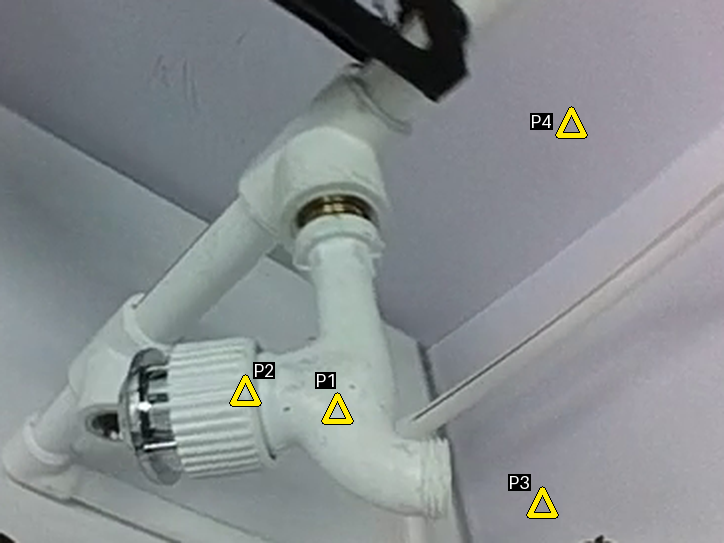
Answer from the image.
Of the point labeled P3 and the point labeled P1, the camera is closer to the point labeled P1.
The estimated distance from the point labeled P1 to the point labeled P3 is 60 cm.
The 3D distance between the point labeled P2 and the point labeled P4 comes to 64 cm.
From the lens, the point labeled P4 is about 72 cm away.
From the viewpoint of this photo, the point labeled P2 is 17 cm away.
